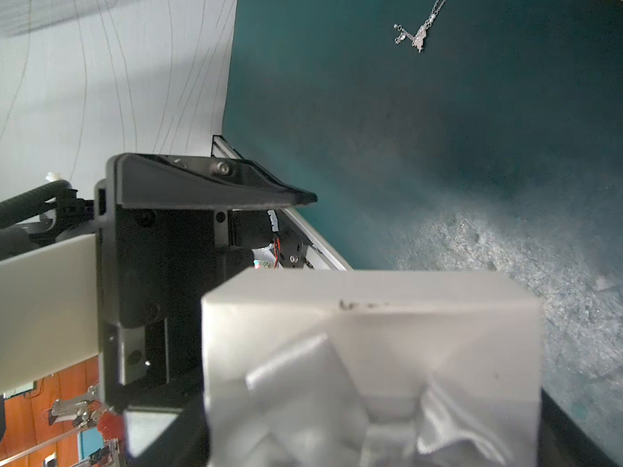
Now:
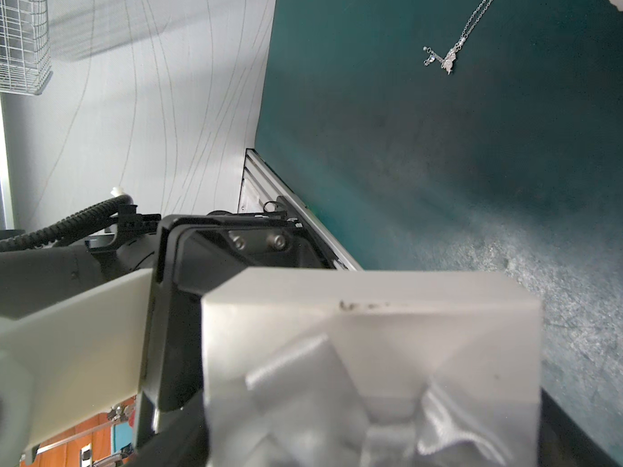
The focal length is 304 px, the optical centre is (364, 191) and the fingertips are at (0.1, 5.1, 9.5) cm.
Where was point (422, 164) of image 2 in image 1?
[395, 144]
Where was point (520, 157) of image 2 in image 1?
[489, 133]
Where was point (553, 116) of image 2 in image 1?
[520, 92]
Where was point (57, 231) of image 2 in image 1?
out of view
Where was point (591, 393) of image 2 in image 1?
[556, 356]
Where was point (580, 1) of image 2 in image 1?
out of view
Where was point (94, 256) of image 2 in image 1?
[33, 242]
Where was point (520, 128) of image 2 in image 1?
[489, 105]
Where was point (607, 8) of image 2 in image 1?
out of view
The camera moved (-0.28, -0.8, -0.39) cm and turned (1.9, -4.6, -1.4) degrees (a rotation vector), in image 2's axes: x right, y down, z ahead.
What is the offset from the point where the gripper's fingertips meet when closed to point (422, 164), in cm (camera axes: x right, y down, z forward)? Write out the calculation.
Same point in image 1: (395, 144)
Lens distortion: small
With the camera's turn undone = (395, 144) rotated by (-1.9, 4.6, 1.4) degrees = (421, 155)
Parallax in y = 155 − 164 = -9 px, too small to triangulate
Depth ≈ 32.9 cm
Right of the camera ≈ 6.3 cm
Down from the camera ≈ -2.7 cm
Offset = (right, down, depth) − fingertips = (6.3, -2.7, 32.9) − (0.1, 5.1, 9.5) = (6.2, -7.8, 23.4) cm
Would closing now pinch that exact spot? no
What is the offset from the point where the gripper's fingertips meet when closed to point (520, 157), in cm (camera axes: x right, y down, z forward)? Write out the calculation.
Same point in image 1: (489, 133)
Lens distortion: small, but non-square pixels can throw off triangulation
Depth ≈ 25.2 cm
Right of the camera = (x − centre x) × depth / focal length = (520 − 364) × 25.2 / 304 = 12.9 cm
Down from the camera = (y − centre y) × depth / focal length = (157 − 191) × 25.2 / 304 = -2.8 cm
Offset = (right, down, depth) − fingertips = (12.9, -2.8, 25.2) − (0.1, 5.1, 9.5) = (12.8, -7.9, 15.7) cm
Would closing now pinch that exact spot? no
